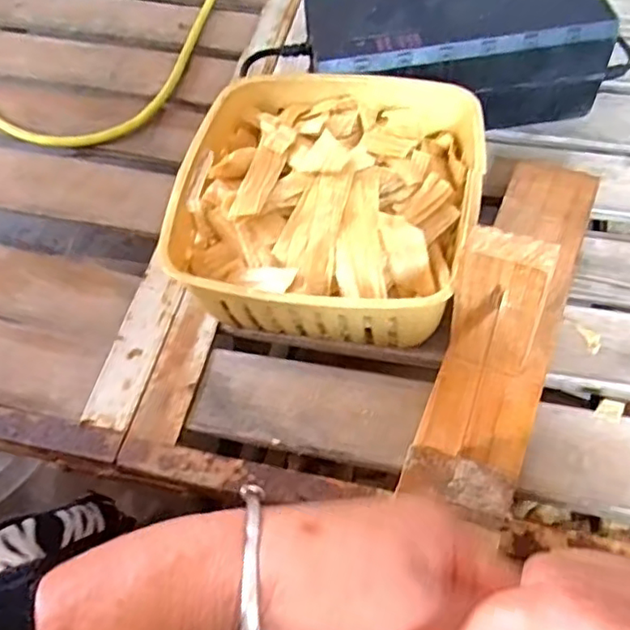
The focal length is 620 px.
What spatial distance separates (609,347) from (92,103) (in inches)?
18.56

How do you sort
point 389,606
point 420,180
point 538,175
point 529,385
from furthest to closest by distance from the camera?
point 538,175
point 420,180
point 529,385
point 389,606

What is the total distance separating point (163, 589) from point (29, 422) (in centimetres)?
23.4

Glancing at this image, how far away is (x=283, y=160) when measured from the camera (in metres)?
0.405

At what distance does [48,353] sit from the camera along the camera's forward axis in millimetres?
426

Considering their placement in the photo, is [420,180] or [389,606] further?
[420,180]

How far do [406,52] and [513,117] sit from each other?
107 mm

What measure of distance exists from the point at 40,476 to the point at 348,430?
26.8cm

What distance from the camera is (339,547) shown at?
0.670ft

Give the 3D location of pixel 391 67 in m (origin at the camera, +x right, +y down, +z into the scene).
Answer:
(0.054, -0.175, 0.436)

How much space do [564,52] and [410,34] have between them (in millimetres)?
112

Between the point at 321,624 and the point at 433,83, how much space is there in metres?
0.352

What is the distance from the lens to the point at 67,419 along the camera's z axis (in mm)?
400

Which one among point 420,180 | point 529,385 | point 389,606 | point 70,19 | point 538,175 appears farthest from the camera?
point 70,19

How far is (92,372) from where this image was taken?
416 mm

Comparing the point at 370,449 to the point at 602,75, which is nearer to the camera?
the point at 370,449

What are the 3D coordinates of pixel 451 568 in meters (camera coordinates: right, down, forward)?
(0.047, 0.087, 0.212)

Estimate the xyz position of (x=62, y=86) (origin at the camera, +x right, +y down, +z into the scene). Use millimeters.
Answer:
(-233, -211, 569)

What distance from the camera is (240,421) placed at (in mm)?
392

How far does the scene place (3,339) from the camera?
43.0 cm

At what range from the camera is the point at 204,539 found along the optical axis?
0.694 ft

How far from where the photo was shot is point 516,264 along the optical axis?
11.27 inches

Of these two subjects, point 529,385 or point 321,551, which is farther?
point 529,385
